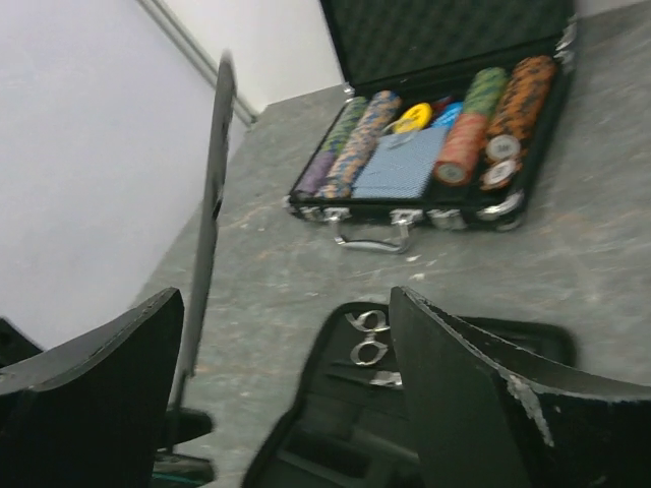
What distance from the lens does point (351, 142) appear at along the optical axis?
21.96 inches

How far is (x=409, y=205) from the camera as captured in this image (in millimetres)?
445

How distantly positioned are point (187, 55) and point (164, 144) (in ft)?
0.62

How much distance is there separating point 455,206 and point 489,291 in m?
0.08

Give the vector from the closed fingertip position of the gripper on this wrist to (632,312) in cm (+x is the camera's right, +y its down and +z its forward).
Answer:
(22.2, 2.9, 16.7)

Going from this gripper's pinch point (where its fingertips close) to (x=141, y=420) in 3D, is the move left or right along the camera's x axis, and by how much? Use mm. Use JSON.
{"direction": "left", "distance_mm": 32}

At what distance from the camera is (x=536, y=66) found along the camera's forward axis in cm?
45.3

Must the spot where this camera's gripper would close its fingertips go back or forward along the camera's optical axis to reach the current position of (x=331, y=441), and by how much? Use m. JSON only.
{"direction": "forward", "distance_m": 0.217}

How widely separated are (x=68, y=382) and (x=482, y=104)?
477 millimetres

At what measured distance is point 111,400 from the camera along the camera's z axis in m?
0.09

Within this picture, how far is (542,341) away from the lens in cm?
32.3

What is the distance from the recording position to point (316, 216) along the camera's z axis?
1.761ft

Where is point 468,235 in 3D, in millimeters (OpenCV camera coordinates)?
(135, -8, 431)

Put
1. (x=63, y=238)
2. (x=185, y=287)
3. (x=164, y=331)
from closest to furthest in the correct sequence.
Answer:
1. (x=164, y=331)
2. (x=185, y=287)
3. (x=63, y=238)

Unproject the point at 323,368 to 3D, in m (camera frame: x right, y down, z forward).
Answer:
(-0.002, 0.119, 0.418)

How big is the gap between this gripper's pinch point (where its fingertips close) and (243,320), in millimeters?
406

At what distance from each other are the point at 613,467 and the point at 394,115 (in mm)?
567

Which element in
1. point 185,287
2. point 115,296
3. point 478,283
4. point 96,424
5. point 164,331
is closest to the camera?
point 96,424

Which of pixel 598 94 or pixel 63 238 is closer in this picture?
pixel 598 94

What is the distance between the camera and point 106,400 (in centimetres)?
8.4

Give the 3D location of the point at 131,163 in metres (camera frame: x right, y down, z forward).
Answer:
(-0.367, -0.153, 0.804)

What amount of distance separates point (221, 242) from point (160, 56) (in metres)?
0.42

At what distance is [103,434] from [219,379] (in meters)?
0.44

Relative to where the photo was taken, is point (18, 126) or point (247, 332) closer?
point (247, 332)

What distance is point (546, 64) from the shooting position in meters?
0.45

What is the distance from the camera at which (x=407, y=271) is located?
1.459 feet

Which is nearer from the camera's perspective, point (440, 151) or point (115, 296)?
point (440, 151)
